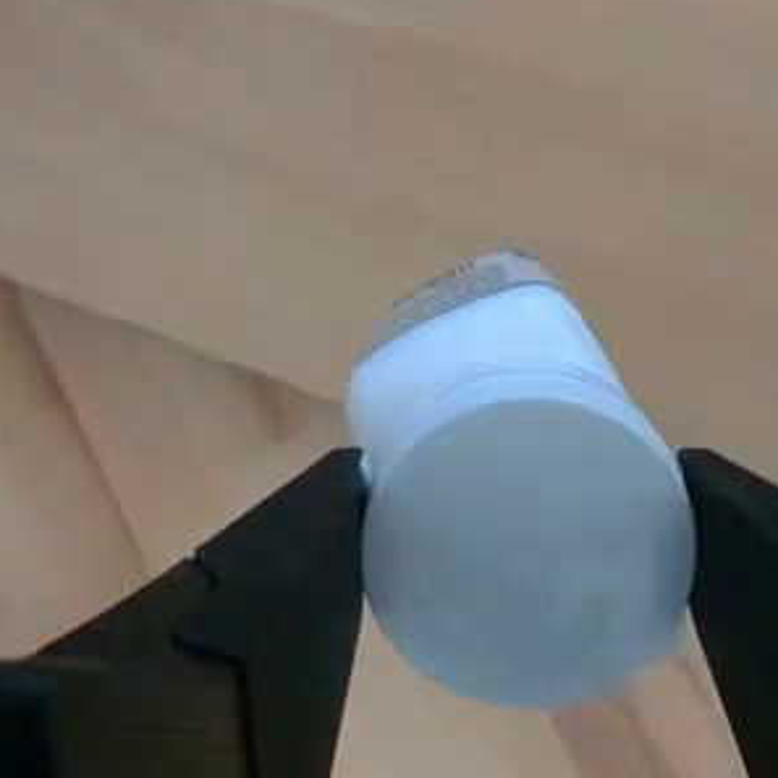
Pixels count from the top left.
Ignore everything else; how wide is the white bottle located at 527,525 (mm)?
37 millimeters.
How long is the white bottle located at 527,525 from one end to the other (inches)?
2.2 inches.
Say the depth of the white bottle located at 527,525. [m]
0.095 meters.
